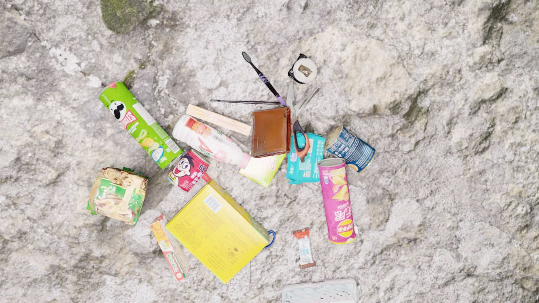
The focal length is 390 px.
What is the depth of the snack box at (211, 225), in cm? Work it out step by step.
Endpoints: (188, 201), (250, 260)
True size ≈ 21.4 cm
Size in the image = √((250 − 188)² + (260 − 201)²) = 86 px
Distance from the camera = focal length × true size ÷ size in the image = 390 × 21.4 ÷ 86 = 97.0 cm
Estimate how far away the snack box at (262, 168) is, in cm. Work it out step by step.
Endpoints: (285, 153), (266, 187)
True size ≈ 9.9 cm
Size in the image = √((285 − 266)² + (187 − 153)²) = 39 px
Distance from the camera = focal length × true size ÷ size in the image = 390 × 9.9 ÷ 39 = 99.0 cm
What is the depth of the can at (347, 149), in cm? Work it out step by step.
Endpoints: (330, 135), (370, 163)
True size ≈ 12.5 cm
Size in the image = √((370 − 330)² + (163 − 135)²) = 49 px
Distance from the camera = focal length × true size ÷ size in the image = 390 × 12.5 ÷ 49 = 99.5 cm
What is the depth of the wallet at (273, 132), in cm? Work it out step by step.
Endpoints: (270, 108), (270, 155)
True size ≈ 11.4 cm
Size in the image = 155 − 108 = 47 px
Distance from the camera = focal length × true size ÷ size in the image = 390 × 11.4 ÷ 47 = 94.6 cm
